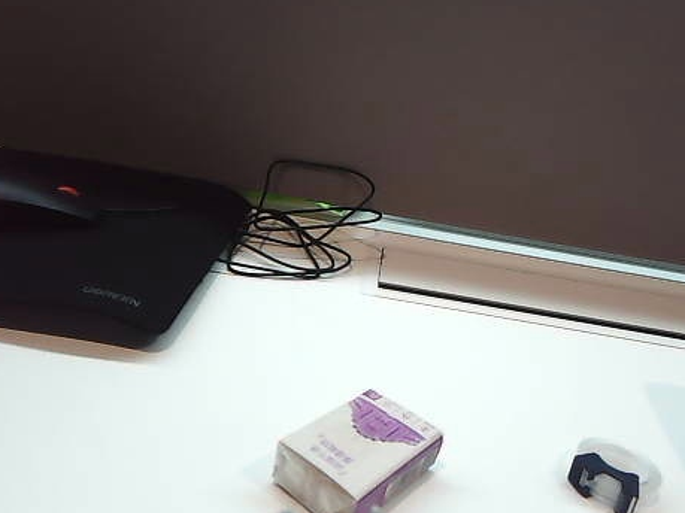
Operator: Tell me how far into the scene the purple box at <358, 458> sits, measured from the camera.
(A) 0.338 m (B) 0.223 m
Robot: (A) 0.338 m
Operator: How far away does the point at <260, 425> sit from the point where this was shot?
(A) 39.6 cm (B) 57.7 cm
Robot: (A) 39.6 cm
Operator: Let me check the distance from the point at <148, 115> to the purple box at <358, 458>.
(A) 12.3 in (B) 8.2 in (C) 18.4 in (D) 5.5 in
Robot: (C) 18.4 in
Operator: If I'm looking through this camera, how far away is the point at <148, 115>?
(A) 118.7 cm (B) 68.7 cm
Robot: (B) 68.7 cm
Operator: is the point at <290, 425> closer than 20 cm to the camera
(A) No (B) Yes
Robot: (A) No
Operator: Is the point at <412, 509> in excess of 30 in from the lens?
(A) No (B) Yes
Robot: (A) No
